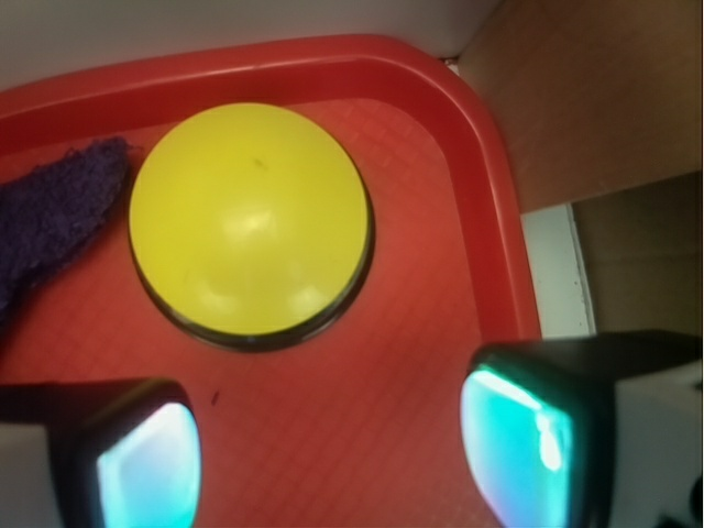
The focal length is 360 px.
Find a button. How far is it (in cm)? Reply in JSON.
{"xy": [252, 218], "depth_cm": 10.1}
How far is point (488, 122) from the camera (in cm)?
12.8
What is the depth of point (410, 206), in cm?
14.3
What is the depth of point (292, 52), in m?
0.122
